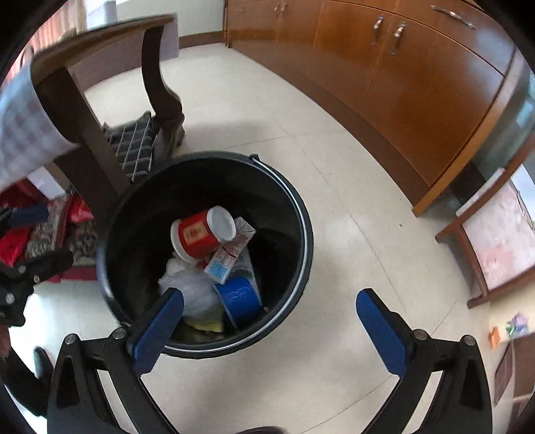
The distance from the camera to the black bucket is 24 centimetres.
The width across the red paper cup works out to 6 centimetres.
The blue container at <238, 297> appears at a camera distance of 29 centimetres.
